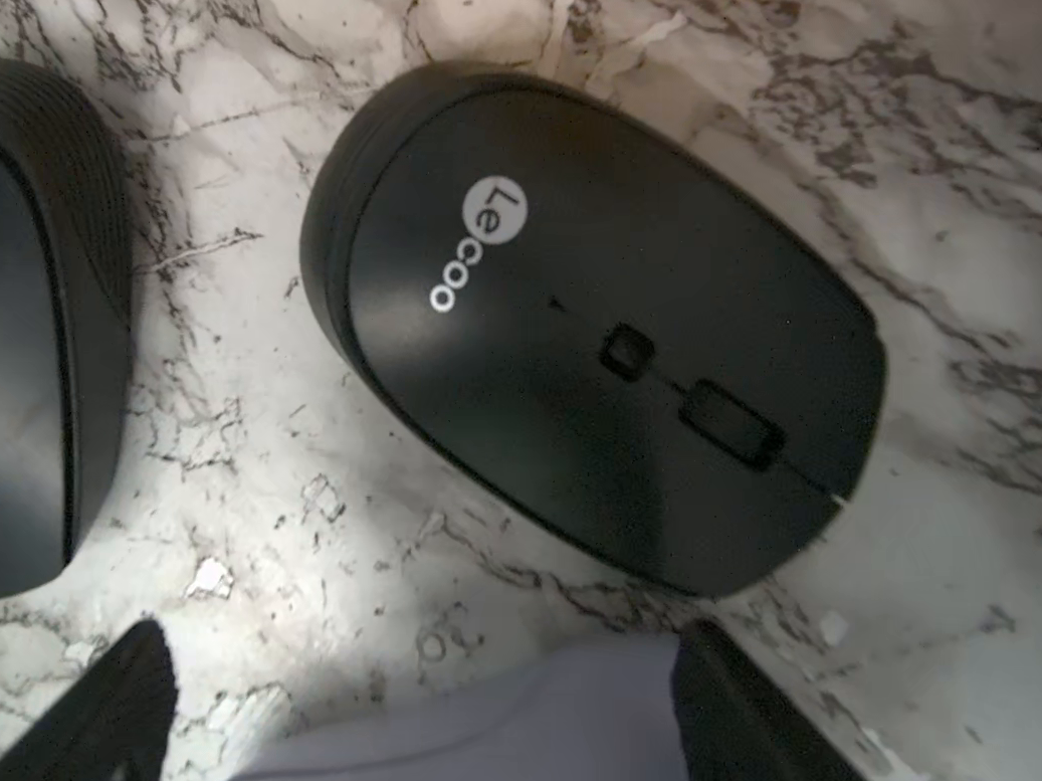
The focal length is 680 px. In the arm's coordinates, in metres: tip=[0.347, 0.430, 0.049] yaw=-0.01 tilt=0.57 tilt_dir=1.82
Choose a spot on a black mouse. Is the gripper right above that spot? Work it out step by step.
Black mouse: pixel (595, 337)
Where the gripper would land: (461, 599)
Gap right in the picture: about 0.023 m
Gap up in the picture: about 0.045 m
Picture right, in the arm's axes = (cos(yaw), sin(yaw)) = (cos(-0.01), sin(-0.01)) = (1.000, -0.010)
Picture up, in the arm's axes = (-sin(yaw), cos(yaw)) = (0.010, 1.000)
Move = gap right * picture right + gap up * picture up = 0.023 * (1.000, -0.010) + 0.045 * (0.010, 1.000) = (0.023, 0.045) m
Target = tip + move = (0.347, 0.430) + (0.023, 0.045) = (0.370, 0.475) m
Length of the move = sqrt(0.023^2 + 0.045^2) = 0.051 m
Lined up (within 0.02 m)? 0.051 >= 0.02, so no
